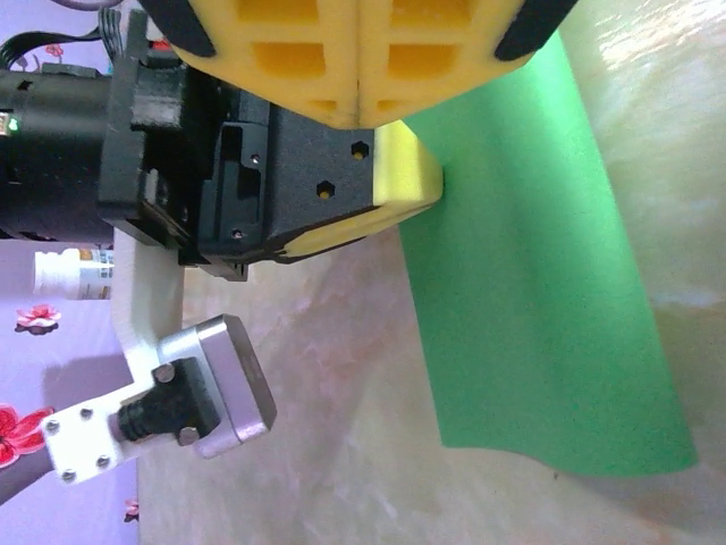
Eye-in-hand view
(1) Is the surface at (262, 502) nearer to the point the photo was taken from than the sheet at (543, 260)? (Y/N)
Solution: N
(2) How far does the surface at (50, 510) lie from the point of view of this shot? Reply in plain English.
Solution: The distance between the lens and the surface at (50, 510) is 513 mm.
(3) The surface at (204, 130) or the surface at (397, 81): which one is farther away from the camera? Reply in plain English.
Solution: Of the pair the surface at (204, 130) and the surface at (397, 81), the one farther out is the surface at (204, 130).
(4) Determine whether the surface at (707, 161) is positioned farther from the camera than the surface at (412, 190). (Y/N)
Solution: N
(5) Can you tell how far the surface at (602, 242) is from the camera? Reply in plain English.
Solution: Measured from the camera, the surface at (602, 242) is 122 mm away.
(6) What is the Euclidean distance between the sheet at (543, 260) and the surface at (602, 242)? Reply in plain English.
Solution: The sheet at (543, 260) and the surface at (602, 242) are 17 mm apart.
